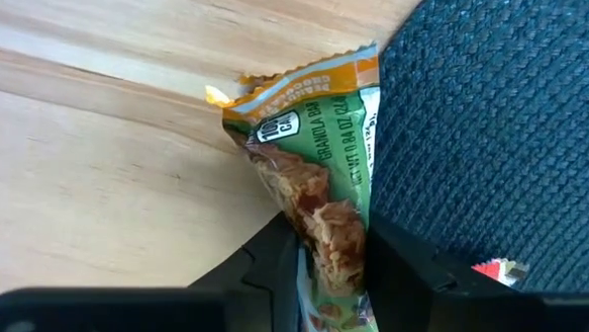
1. Would the spot at pixel (371, 107) be farther from the viewpoint than the spot at pixel (137, 143)? (yes/no)
no
2. What's the straight distance from the tan-brown bar near (317, 174) over to the spot at pixel (32, 82)?
8.6 cm
3. Which has the larger depth value, the spot at pixel (267, 210) or the spot at pixel (66, 70)?
the spot at pixel (267, 210)
4. Estimate how far from the lens the tan-brown bar near (317, 174) is.
8.0 cm
